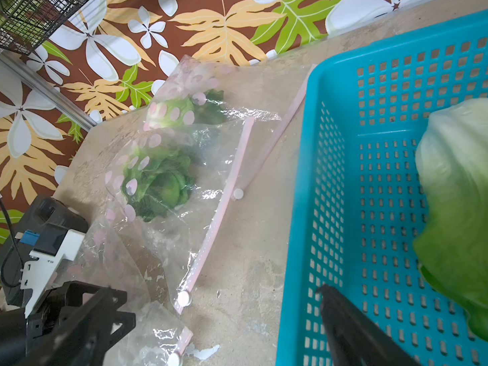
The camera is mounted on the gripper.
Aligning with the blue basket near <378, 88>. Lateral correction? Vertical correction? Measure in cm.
18.9 cm right, 5.2 cm up.
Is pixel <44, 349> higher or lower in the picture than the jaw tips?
Lower.
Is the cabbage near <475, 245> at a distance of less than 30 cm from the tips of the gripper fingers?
Yes.
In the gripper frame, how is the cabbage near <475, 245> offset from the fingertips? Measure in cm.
17.9 cm right, 2.3 cm down, 5.6 cm forward.
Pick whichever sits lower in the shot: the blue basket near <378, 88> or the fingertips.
The fingertips.
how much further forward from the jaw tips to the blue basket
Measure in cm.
21.6 cm.
